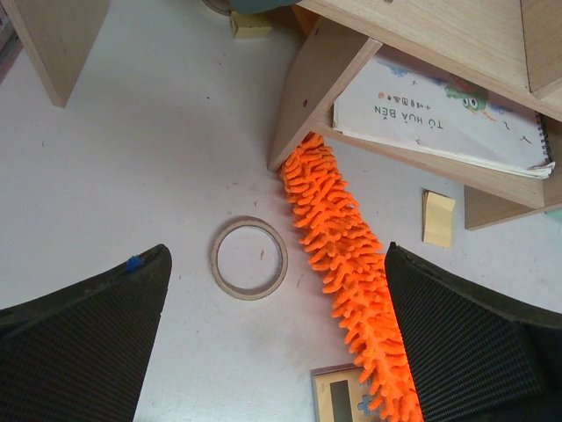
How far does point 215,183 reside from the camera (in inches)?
16.39

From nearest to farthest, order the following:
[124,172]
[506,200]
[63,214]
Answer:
[63,214], [124,172], [506,200]

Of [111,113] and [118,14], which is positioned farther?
[118,14]

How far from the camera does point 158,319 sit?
5.33 inches

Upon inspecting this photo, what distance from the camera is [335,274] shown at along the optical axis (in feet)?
1.242

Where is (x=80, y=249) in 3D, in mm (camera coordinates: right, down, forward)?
(-205, 39, 350)

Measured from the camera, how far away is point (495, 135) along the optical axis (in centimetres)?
39.6

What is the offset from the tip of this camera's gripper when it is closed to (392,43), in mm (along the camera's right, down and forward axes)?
(78, -132, 84)

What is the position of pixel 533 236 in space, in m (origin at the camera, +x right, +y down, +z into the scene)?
(0.423, 0.044, 0.573)

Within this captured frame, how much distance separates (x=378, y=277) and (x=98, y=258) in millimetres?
297

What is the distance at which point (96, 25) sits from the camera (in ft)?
1.330

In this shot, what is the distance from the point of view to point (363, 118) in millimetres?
343

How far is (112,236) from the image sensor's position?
36.3cm

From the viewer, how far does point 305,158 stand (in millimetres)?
401

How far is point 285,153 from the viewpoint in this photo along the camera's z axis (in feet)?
1.293

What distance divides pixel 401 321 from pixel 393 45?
0.190 meters

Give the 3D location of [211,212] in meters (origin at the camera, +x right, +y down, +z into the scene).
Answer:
(-0.082, 0.002, 0.405)

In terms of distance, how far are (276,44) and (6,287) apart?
1.452 ft

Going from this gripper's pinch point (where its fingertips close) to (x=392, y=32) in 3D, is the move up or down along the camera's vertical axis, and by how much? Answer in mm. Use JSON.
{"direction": "up", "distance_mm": 135}

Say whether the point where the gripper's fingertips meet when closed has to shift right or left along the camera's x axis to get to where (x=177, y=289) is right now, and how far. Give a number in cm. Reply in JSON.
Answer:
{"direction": "left", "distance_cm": 10.9}

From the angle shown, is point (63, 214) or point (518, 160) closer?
point (63, 214)

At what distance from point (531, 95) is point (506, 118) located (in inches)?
7.04

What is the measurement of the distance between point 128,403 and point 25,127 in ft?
1.221

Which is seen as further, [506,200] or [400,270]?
[506,200]

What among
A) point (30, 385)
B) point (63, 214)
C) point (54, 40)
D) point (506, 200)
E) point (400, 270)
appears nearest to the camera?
point (30, 385)

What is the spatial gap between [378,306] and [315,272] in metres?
0.089

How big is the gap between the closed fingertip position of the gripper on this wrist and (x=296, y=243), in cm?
28.2
